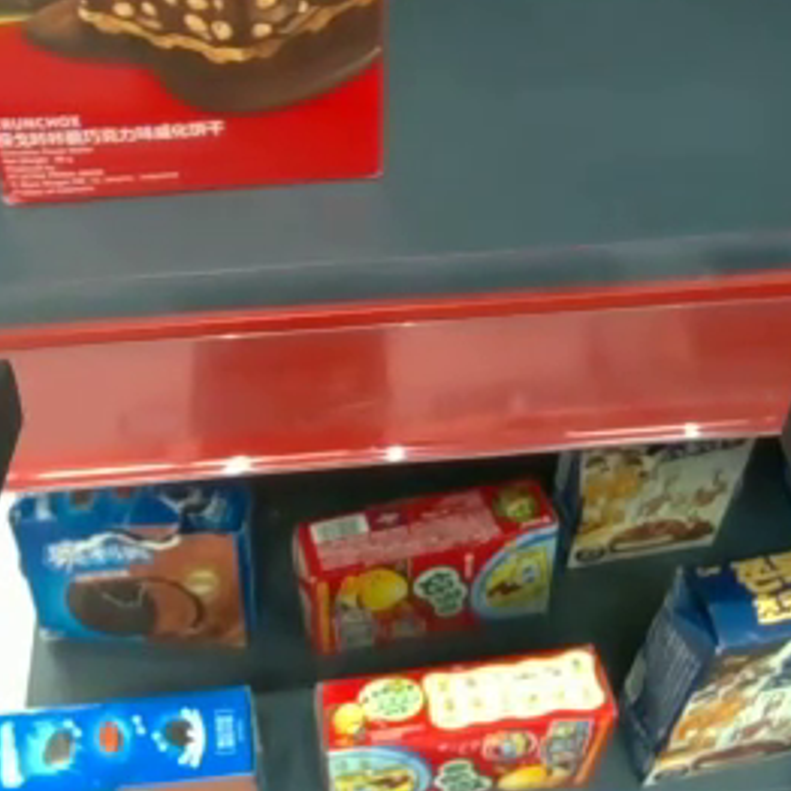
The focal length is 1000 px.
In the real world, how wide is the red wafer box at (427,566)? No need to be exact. Roughly 0.07 metres.
